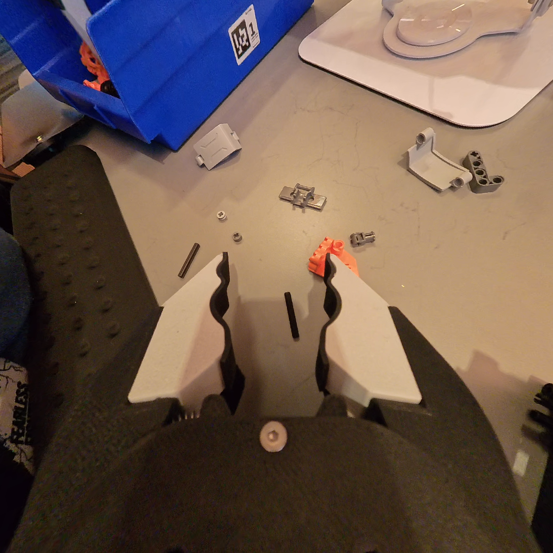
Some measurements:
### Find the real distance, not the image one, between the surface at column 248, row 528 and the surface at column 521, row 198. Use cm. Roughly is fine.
about 22 cm

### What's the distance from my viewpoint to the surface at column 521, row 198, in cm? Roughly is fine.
about 15 cm

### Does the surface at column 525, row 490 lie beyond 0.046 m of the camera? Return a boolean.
true

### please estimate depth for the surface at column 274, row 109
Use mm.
about 238 mm

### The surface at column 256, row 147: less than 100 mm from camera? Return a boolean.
false

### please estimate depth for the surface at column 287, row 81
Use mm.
about 249 mm

